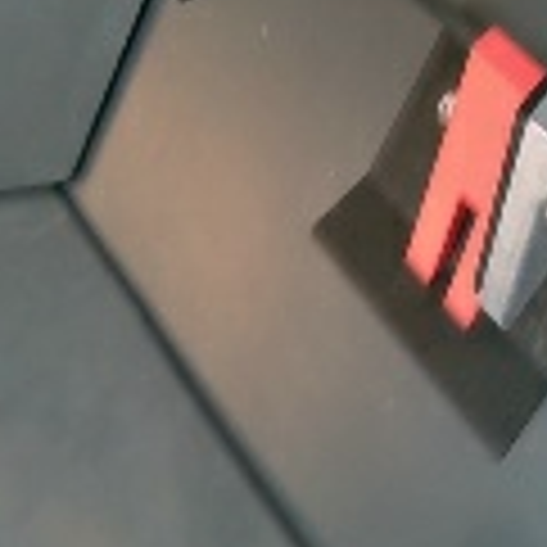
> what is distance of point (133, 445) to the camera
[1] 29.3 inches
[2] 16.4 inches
2
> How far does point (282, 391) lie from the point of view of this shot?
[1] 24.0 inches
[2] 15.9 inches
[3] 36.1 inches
2
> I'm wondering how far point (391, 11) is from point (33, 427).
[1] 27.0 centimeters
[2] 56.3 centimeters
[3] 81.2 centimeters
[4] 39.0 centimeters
1
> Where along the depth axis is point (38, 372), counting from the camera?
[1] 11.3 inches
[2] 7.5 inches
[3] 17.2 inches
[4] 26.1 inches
3
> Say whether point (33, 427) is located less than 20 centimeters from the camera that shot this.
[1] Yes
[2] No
2
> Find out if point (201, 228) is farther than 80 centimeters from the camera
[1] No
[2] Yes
1
